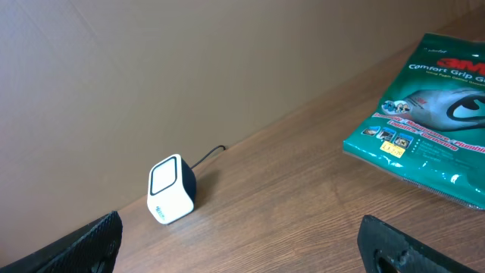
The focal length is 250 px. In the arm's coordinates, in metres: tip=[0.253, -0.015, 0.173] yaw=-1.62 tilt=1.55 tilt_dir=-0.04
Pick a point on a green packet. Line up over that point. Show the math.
Green packet: pixel (420, 137)
Spot straight below the gripper: below the picture
Offset right in the picture ≈ 0.147 m
Offset up in the picture ≈ 0.173 m
Picture right, in the arm's axes = (cos(yaw), sin(yaw)) = (cos(-1.62), sin(-1.62)) = (-0.049, -0.999)
Picture up, in the arm's axes = (-sin(yaw), cos(yaw)) = (0.999, -0.049)
Move = offset right * picture right + offset up * picture up = 0.147 * (-0.049, -0.999) + 0.173 * (0.999, -0.049) = (0.166, -0.155) m
New position = tip + move = (0.253, -0.015) + (0.166, -0.155) = (0.419, -0.170) m
Distance to move = sqrt(0.166^2 + (-0.155)^2) = 0.227 m
Lined up before moving (within 0.02 m)? 0.227 >= 0.02, so no
